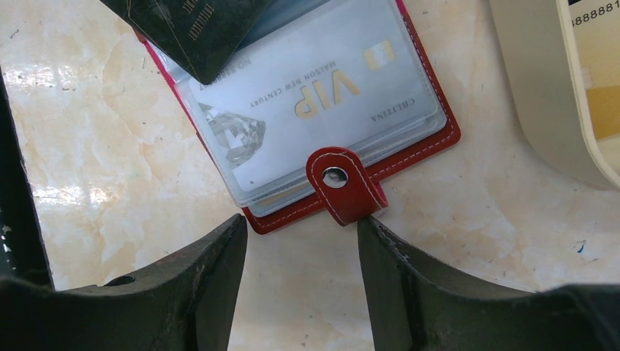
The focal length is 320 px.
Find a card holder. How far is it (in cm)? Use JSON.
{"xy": [363, 104], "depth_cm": 12.7}
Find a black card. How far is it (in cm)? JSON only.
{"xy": [197, 29], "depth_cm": 11.7}
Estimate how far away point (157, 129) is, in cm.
14.9
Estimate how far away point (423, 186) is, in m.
0.144
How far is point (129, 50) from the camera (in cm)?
14.2
